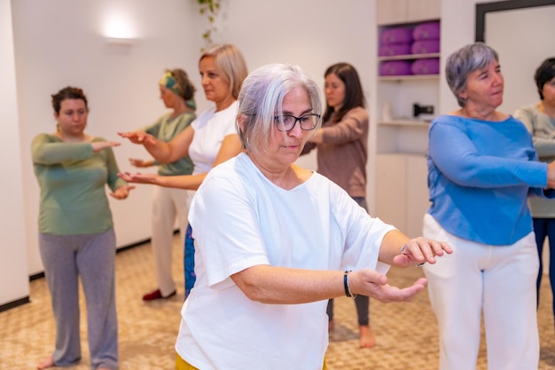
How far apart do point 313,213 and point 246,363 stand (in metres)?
0.41

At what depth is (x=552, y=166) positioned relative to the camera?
2436mm

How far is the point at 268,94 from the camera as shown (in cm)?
164

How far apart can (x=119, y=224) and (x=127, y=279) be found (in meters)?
0.97

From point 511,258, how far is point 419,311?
196 cm

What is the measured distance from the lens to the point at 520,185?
260 centimetres

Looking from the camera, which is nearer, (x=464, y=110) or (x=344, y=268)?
(x=344, y=268)

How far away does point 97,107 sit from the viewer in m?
5.90

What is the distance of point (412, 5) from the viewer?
18.7 feet

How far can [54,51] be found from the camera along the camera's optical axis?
5.39 meters

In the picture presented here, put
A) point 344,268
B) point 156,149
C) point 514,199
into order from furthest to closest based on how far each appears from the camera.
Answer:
point 156,149, point 514,199, point 344,268

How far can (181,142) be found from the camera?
11.0ft

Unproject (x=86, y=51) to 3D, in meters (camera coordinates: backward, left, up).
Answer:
(-5.71, 1.58, 1.10)

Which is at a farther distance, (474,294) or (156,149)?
(156,149)

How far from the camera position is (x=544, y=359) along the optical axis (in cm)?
367

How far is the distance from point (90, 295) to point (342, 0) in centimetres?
377

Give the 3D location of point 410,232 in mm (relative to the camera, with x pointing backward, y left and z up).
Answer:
(-5938, -1148, -412)

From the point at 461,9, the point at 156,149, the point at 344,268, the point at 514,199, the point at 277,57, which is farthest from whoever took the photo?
the point at 277,57

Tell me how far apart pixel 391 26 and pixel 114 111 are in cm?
254

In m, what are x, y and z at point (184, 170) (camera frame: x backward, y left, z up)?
(-4.58, 0.61, 0.09)

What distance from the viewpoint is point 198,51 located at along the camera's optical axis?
7.09 meters

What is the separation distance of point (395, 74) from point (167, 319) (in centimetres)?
291

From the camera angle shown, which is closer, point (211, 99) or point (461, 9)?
point (211, 99)
